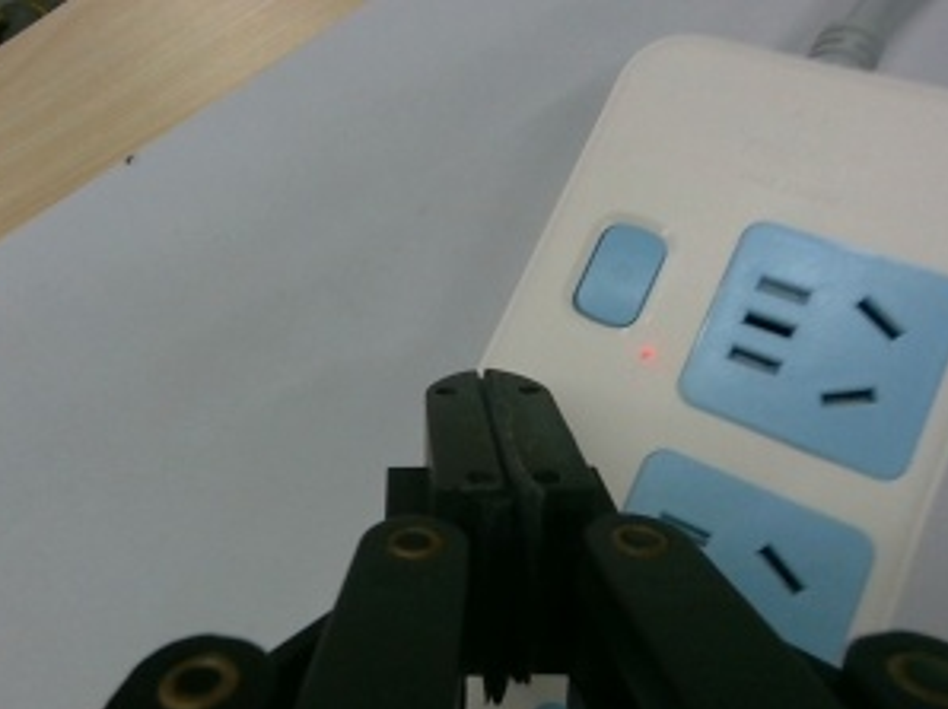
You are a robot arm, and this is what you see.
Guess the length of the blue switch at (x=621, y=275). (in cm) Maybe 2 centimetres.
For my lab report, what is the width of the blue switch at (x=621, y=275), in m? The blue switch at (x=621, y=275): about 0.01 metres.
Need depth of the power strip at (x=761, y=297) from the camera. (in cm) 11 centimetres or so.
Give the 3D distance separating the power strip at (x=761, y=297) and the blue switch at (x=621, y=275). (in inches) Straight line: 1 inch.
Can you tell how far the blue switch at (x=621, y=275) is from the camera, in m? Close to 0.12 metres.
